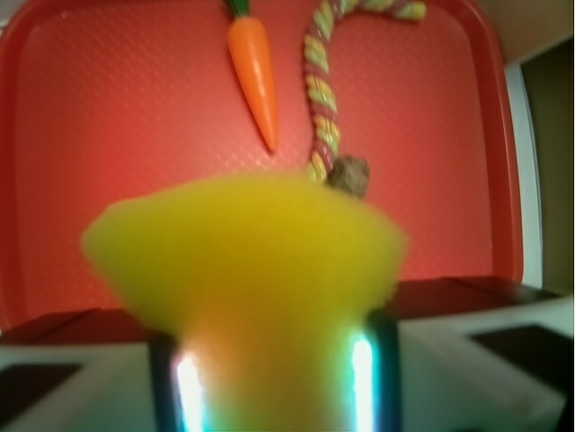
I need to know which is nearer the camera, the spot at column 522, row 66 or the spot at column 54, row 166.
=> the spot at column 54, row 166
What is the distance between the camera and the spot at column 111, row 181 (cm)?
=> 21.4 centimetres
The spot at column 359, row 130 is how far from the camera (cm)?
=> 23.4 centimetres
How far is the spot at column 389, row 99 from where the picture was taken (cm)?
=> 23.6 centimetres
